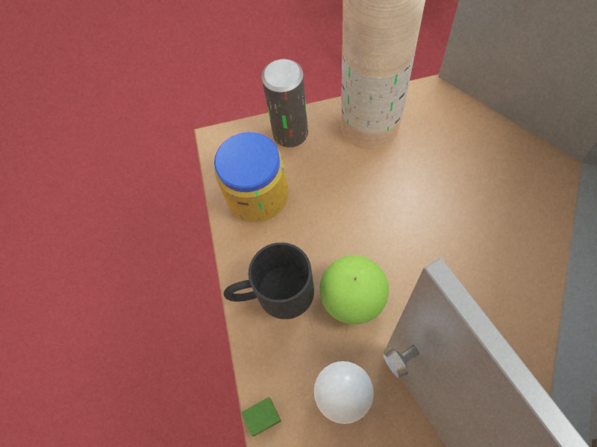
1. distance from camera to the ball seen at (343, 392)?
Approx. 535 millimeters
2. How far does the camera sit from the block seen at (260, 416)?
Approx. 574 millimeters
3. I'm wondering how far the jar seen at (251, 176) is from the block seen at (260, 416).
Approx. 281 millimeters
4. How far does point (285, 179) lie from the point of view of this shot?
Approx. 666 millimeters
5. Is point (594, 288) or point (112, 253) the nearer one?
Point (594, 288)
